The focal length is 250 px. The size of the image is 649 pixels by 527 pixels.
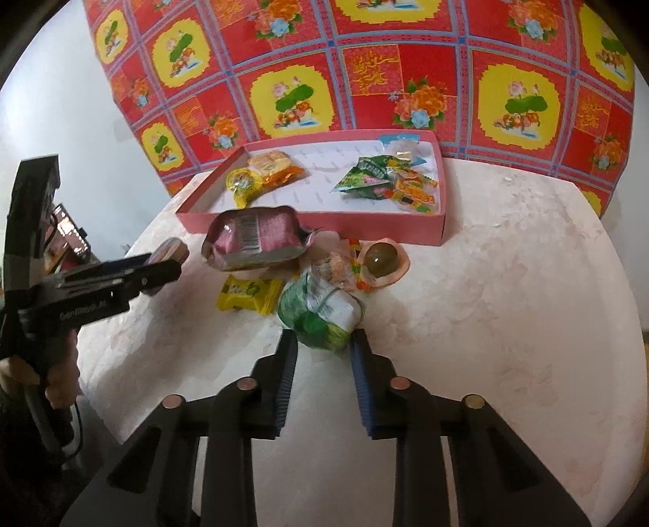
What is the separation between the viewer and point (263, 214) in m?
0.14

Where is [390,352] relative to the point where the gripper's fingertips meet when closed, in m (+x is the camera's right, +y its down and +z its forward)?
(0.039, 0.013, 0.013)

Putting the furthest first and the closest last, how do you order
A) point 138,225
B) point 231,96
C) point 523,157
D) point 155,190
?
point 138,225, point 155,190, point 231,96, point 523,157

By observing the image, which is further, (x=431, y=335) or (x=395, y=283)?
(x=395, y=283)

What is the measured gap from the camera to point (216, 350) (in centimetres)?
16.7

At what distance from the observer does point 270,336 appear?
167mm

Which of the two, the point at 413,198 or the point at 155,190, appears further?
the point at 155,190

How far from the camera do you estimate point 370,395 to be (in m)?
0.07

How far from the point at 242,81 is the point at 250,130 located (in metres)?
0.08

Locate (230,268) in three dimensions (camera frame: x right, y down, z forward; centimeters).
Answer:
(-5.8, -0.2, 14.4)

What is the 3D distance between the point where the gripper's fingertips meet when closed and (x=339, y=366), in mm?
27

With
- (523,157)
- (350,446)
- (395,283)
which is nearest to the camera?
(350,446)

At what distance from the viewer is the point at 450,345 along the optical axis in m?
0.14

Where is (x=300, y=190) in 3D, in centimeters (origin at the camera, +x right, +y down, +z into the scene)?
(-2.8, -9.1, 27.1)

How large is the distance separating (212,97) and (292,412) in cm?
40.6

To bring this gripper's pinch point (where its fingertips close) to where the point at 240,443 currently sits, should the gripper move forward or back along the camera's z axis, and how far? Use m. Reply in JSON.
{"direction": "back", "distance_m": 0.079}

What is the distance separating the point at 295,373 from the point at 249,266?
7.2cm

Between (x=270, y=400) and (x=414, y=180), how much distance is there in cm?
20.6

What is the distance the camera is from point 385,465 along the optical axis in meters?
0.10

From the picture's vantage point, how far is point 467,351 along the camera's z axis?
129 mm

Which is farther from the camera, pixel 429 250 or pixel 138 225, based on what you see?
pixel 138 225

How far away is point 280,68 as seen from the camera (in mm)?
235

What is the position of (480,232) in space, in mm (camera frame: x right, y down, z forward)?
(134, -34, 183)

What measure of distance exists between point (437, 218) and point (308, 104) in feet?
0.77

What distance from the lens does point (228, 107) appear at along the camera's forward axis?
11.53 inches

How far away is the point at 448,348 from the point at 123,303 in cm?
20.1

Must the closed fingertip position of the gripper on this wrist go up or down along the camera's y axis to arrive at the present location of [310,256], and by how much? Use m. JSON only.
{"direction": "up", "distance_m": 0.047}
